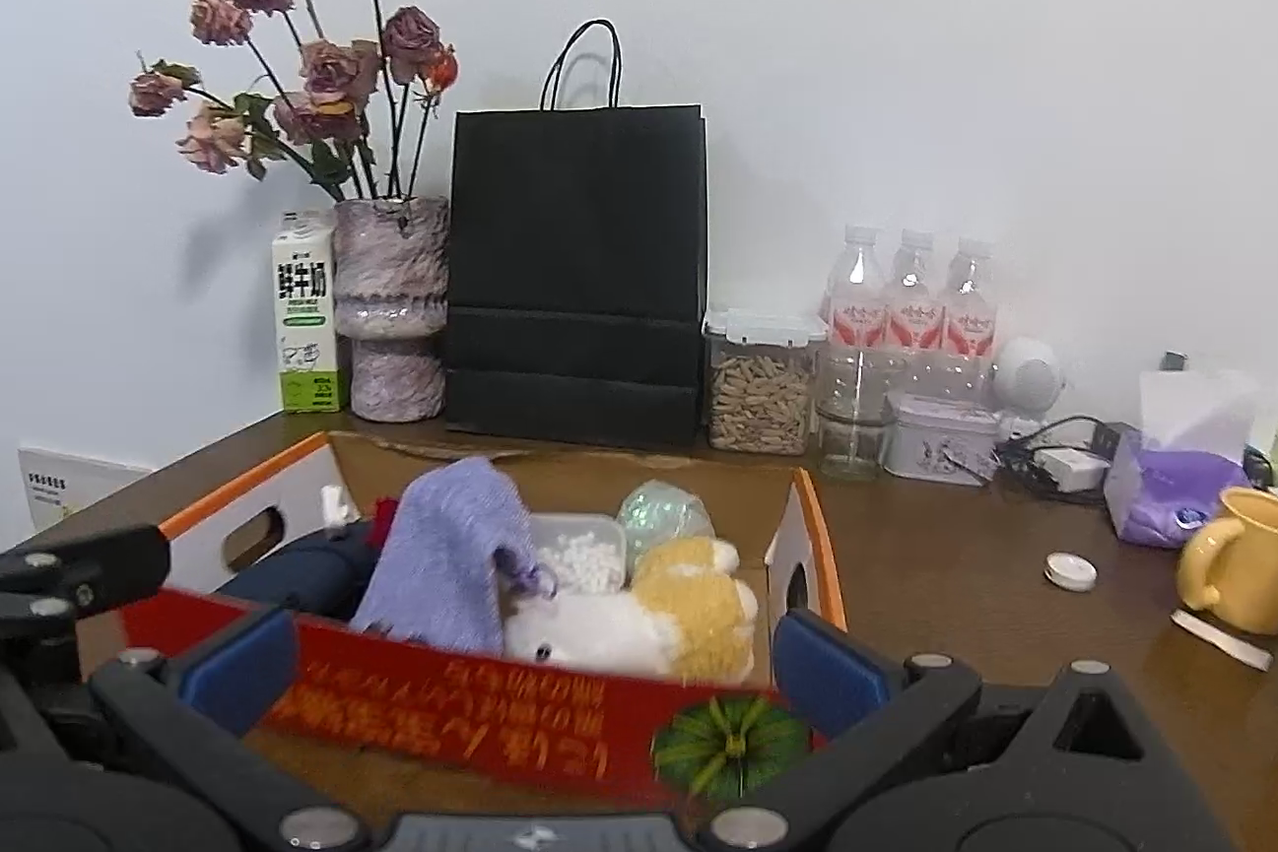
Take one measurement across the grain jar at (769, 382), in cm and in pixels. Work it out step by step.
Real size ≈ 10.0 cm
Endpoints: (706, 377), (812, 387)
Size in pixels = sqrt((812 - 706)^2 + (387 - 377)^2) = 106 px
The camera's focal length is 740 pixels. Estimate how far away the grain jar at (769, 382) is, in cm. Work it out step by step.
Depth = focal length * real size / size in pixels = 740 * 10.0 / 106 = 69.8 cm
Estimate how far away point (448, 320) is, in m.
0.726
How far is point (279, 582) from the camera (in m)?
0.344
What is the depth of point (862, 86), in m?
0.634
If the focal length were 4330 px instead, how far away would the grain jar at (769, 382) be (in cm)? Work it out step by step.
Depth = focal length * real size / size in pixels = 4330 * 10.0 / 106 = 408.5 cm
